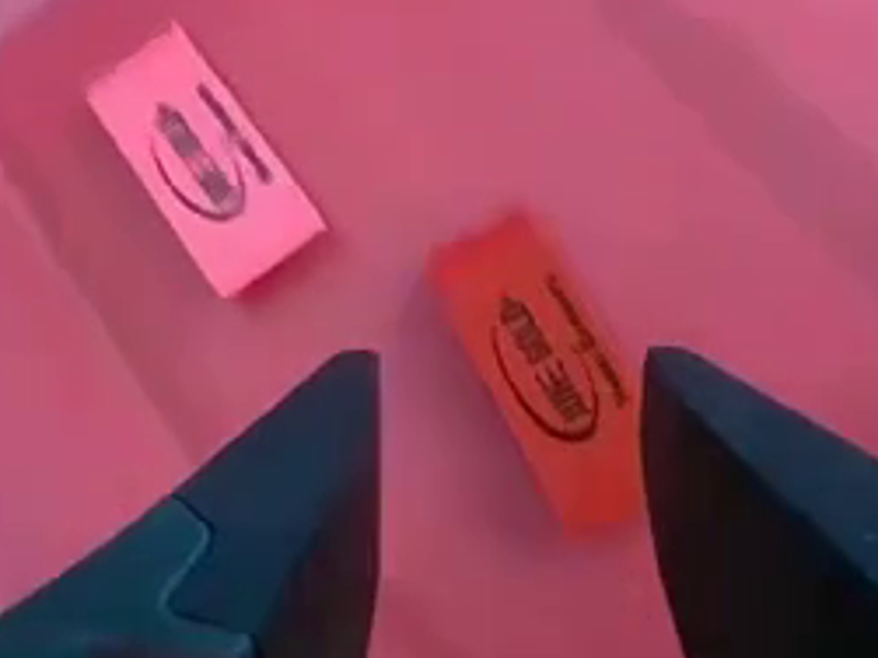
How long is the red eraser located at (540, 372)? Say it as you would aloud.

Five centimetres

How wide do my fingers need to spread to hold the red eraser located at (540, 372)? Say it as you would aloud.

Two centimetres

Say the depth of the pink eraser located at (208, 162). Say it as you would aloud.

Nineteen centimetres

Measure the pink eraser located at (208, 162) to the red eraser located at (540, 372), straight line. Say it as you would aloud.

Seven centimetres

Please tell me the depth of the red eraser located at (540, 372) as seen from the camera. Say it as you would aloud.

Eighteen centimetres

